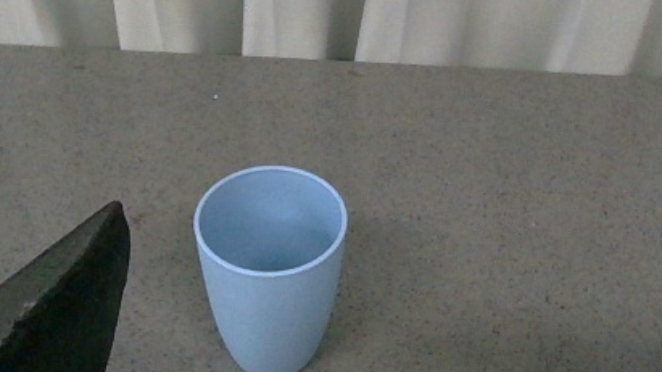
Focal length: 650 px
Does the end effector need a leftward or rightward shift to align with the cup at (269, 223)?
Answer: Left.
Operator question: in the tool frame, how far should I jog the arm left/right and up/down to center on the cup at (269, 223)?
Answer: 45 mm to the left / 192 mm down.
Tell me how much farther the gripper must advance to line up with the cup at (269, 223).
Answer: 217 mm.
